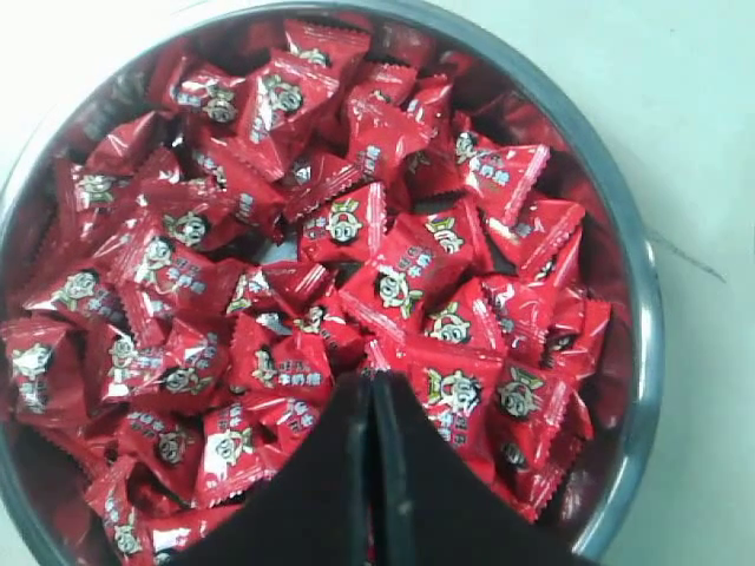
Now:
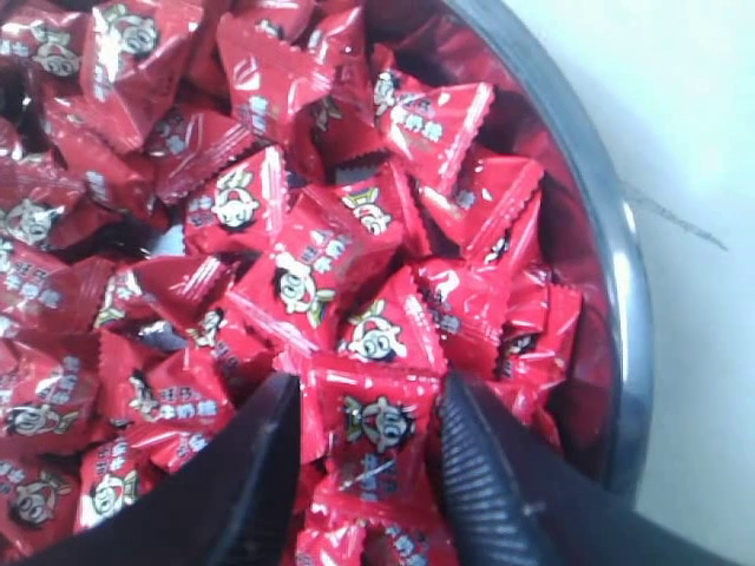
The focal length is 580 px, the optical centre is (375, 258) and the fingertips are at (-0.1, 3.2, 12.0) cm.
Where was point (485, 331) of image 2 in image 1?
[534, 332]
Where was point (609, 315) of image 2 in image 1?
[631, 322]
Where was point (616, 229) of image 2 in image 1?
[639, 258]
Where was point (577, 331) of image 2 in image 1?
[605, 336]
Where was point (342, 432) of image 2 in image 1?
[425, 396]
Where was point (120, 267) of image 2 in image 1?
[249, 267]
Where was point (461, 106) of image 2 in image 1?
[524, 161]
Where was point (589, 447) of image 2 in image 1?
[611, 428]
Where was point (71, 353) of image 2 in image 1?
[212, 330]
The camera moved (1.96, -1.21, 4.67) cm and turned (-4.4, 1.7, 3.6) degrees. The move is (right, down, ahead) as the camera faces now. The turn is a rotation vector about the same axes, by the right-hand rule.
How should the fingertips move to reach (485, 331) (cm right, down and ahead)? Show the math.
Match in image 1: (534, 332)
Lens distortion: small
With the camera's turn undone = (534, 332) rotated by (4.4, -1.7, -3.6) degrees = (518, 277)
Parallax in y = 277 - 331 = -54 px
Pixels from centre = 277 - 258 = 19 px
Depth = (focal length * move down - pixels from centre * move ahead) / parallax = (580 * (-1.21) - 19 * 4.67) / (-54) = (-701.8 - 88.73) / (-54) = -790.53 / (-54) = 14.6 cm
Right of the camera = (x - centre x) * depth / focal length = (485 - 375) * 14.6 / 580 = 2.8 cm
Down from the camera = (y - centre y) * depth / focal length = (331 - 258) * 14.6 / 580 = 1.8 cm
Offset = (right, down, depth) - fingertips = (2.8, 1.8, 14.6) - (-0.1, 3.2, 12.0) = (2.9, -1.4, 2.6) cm
Is that point where the fingertips would close? no
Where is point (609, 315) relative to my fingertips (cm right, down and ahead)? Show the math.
Match in image 1: (631, 322)
Lens distortion: small
With the camera's turn undone = (631, 322) rotated by (4.4, -1.7, -3.6) degrees = (612, 261)
Parallax in y = 261 - 315 = -54 px
Pixels from centre = 261 - 258 = 3 px
Depth = (focal length * move down - pixels from centre * move ahead) / parallax = (580 * (-1.21) - 3 * 4.67) / (-54) = (-701.8 - 14.01) / (-54) = -715.81 / (-54) = 13.3 cm
Right of the camera = (x - centre x) * depth / focal length = (609 - 375) * 13.3 / 580 = 5.4 cm
Down from the camera = (y - centre y) * depth / focal length = (315 - 258) * 13.3 / 580 = 1.3 cm
Offset = (right, down, depth) - fingertips = (5.4, 1.3, 13.3) - (-0.1, 3.2, 12.0) = (5.5, -1.9, 1.3) cm
Is that point where the fingertips would close? no
